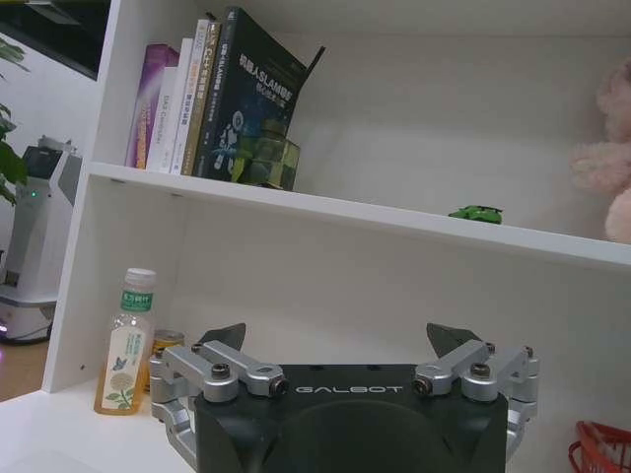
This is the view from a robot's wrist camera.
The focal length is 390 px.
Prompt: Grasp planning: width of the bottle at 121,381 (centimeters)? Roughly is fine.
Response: It measures about 5 centimeters.

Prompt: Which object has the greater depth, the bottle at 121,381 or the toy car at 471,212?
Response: Probably the bottle.

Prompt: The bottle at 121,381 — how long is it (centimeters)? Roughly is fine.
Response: Approximately 20 centimeters.

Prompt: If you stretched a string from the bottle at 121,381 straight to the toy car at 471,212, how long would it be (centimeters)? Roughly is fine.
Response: The distance is about 51 centimeters.

